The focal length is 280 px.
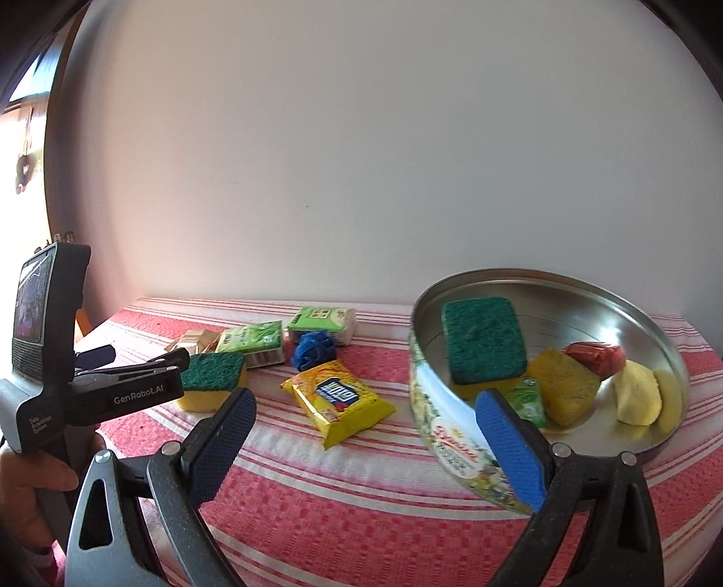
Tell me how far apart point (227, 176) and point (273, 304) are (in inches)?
8.48

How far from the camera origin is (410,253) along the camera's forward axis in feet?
1.163

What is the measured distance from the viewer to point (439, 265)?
0.353 meters

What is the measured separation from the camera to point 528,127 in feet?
0.792

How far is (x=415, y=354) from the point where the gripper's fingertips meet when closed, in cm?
6.0

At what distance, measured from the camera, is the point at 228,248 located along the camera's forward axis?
16.12 inches

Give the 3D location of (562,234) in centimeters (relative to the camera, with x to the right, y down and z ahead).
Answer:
(26.5, -10.0, 29.2)

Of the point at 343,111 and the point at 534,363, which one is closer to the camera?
the point at 534,363

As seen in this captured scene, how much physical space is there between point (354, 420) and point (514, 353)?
0.121 meters

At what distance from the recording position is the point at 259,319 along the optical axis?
0.370 m

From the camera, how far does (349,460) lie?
175 millimetres

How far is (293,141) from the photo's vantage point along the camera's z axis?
12.37 inches

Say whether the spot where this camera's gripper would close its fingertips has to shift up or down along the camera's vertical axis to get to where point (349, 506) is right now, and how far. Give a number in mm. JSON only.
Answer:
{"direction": "down", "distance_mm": 86}

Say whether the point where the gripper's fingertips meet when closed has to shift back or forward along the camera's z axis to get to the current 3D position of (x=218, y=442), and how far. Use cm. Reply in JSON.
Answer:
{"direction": "back", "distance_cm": 5.6}

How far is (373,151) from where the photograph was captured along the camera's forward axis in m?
0.303

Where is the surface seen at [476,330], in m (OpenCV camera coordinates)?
(0.076, 0.014, 0.179)

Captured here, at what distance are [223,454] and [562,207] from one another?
16.04 inches

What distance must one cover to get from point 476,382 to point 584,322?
238 mm

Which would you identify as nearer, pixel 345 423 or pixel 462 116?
pixel 345 423

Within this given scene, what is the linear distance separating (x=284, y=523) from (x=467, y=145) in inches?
15.66

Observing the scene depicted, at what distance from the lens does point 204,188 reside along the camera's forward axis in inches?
14.55

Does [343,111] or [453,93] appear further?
[343,111]

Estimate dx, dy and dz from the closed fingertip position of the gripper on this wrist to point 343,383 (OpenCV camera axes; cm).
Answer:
(-1.7, 2.3, 9.2)

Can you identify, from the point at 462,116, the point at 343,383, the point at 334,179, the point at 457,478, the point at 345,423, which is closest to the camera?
the point at 457,478

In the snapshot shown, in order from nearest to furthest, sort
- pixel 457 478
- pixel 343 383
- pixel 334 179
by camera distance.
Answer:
pixel 457 478 < pixel 343 383 < pixel 334 179

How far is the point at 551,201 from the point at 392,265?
0.769 ft

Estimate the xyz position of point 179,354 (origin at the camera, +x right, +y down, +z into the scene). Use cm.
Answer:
(-15.0, 3.6, 19.0)
